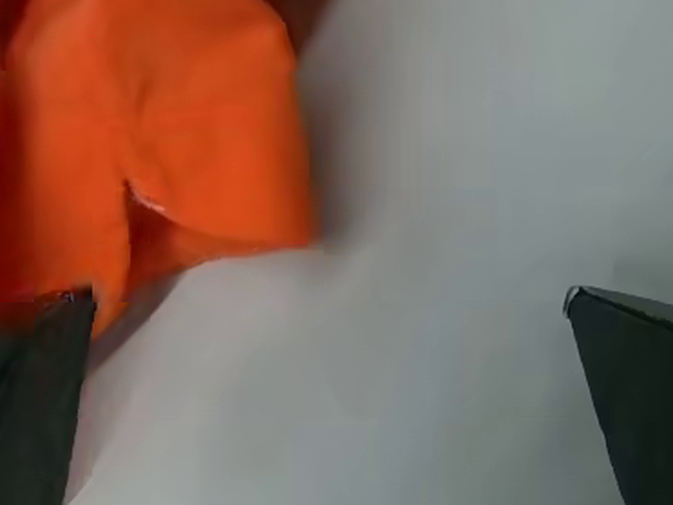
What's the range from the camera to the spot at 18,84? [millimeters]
In this image, the depth of the spot at 18,84 is roughly 148 mm.
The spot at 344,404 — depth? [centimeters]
Seen from the camera, the spot at 344,404 lies at a depth of 13.0 cm.
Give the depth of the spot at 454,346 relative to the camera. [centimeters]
The spot at 454,346 lies at roughly 12.1 cm from the camera.
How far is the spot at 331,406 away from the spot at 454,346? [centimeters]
The actual distance between the spot at 331,406 and the spot at 454,346 is close to 2.6 cm.
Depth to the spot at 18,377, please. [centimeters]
The distance from the camera to the spot at 18,377 is 6.8 cm.
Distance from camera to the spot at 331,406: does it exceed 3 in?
Yes.
